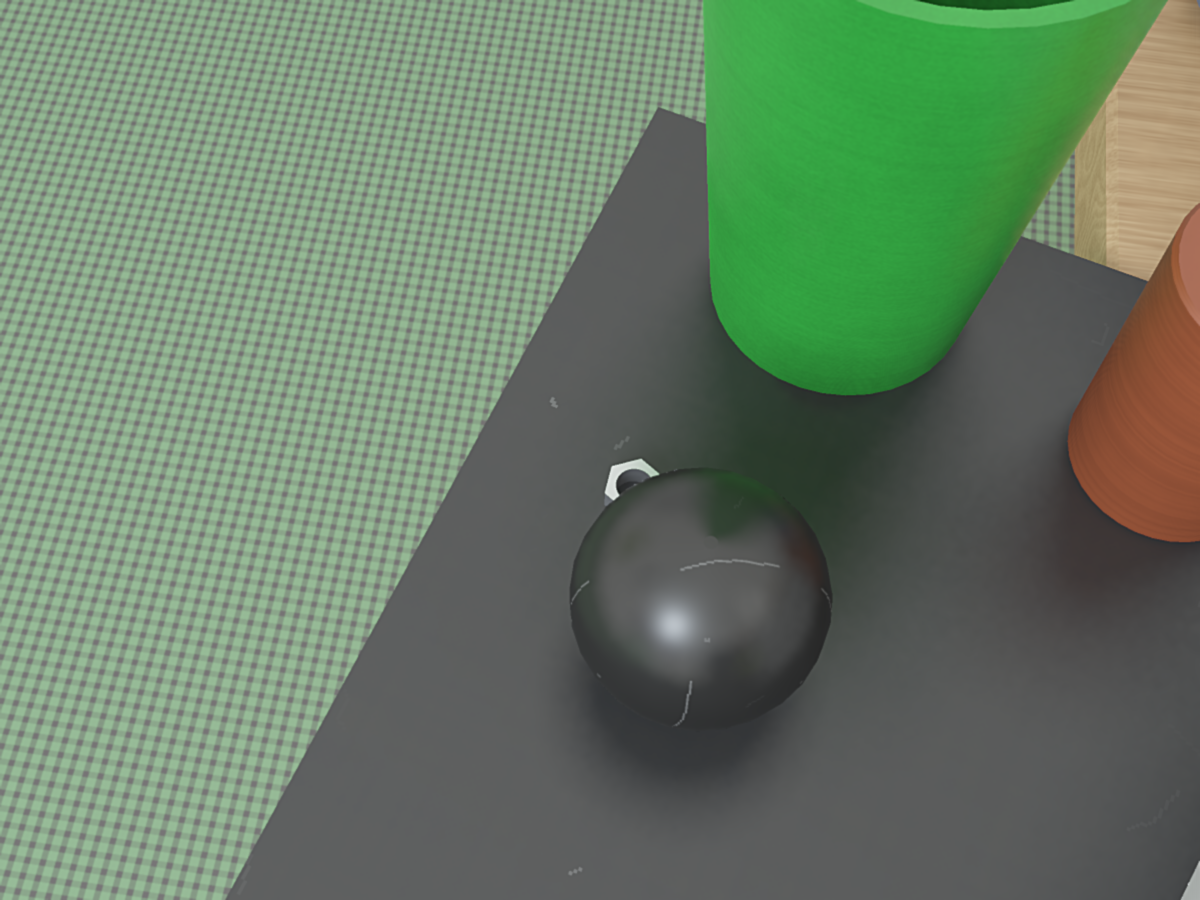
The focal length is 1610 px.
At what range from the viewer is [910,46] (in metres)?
0.210

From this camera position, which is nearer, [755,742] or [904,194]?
[904,194]

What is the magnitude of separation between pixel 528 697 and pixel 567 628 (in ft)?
0.047

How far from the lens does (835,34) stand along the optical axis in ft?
0.702

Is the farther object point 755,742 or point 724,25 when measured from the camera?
point 755,742

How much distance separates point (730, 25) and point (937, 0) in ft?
0.223

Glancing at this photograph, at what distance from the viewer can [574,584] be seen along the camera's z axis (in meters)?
0.259

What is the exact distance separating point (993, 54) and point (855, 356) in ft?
0.294

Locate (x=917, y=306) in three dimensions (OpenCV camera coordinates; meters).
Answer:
(0.054, -0.025, 0.276)

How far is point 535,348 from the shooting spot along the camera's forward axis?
1.021 feet

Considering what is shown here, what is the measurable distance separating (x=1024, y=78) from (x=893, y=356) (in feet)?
0.277

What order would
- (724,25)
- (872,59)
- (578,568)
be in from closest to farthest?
(872,59) < (724,25) < (578,568)

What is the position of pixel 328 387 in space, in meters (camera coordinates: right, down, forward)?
(-0.169, -0.039, 1.004)

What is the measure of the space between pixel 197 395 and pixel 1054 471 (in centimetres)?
77.5

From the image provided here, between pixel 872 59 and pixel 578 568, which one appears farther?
pixel 578 568

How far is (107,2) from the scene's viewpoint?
1.150m

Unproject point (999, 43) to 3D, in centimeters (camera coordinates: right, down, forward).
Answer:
(5.1, -5.2, 20.8)

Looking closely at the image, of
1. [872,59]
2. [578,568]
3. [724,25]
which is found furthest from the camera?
[578,568]

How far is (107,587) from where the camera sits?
3.076ft

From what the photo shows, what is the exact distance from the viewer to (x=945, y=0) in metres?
0.285

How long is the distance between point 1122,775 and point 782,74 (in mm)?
133

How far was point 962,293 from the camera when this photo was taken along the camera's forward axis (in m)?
0.278

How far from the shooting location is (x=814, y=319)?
0.283 metres
